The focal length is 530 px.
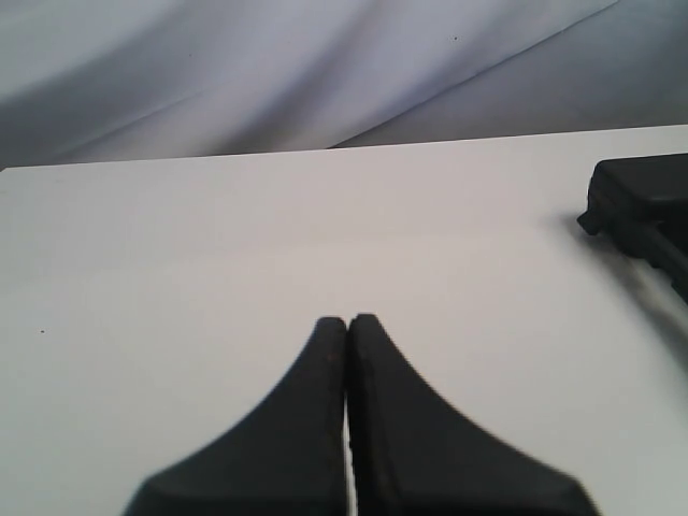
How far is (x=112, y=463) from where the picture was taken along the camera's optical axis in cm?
32.3

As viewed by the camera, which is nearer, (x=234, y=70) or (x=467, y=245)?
(x=467, y=245)

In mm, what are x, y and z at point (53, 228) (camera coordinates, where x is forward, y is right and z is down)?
(575, -311, -6)

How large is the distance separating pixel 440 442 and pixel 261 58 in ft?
2.96

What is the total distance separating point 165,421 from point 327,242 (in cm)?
22.4

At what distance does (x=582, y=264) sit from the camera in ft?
1.49

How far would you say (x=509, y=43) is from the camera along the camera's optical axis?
2.950 ft

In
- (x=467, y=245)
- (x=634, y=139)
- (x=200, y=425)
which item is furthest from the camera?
(x=634, y=139)

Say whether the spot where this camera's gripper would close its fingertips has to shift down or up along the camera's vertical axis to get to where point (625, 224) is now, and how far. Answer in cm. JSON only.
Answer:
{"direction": "up", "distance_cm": 4.0}

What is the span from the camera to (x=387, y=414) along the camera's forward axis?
0.249 feet

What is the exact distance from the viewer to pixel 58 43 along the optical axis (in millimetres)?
872

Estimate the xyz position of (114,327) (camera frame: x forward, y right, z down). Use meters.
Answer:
(0.429, -0.183, 0.075)

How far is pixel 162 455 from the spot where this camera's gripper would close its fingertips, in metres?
0.26

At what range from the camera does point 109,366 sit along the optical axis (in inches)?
15.47

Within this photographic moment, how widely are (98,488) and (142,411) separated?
55 mm

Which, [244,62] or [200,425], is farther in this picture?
[244,62]

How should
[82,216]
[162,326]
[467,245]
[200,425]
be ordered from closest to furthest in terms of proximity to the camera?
[200,425], [162,326], [467,245], [82,216]

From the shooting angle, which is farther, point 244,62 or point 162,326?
point 244,62

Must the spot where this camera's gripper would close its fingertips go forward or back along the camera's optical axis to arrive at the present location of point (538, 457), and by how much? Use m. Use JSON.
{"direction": "forward", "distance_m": 0.187}

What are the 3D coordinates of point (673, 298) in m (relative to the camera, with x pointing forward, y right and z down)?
(0.409, 0.254, 0.049)

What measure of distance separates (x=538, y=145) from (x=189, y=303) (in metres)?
0.46

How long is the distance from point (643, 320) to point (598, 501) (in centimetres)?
15.8

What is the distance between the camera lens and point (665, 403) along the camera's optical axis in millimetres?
330

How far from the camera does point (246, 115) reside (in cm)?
94.7

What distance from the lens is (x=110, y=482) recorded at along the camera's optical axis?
1.027ft

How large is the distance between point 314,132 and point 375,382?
2.994 ft

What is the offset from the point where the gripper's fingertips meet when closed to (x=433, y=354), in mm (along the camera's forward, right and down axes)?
(258, 64, 54)
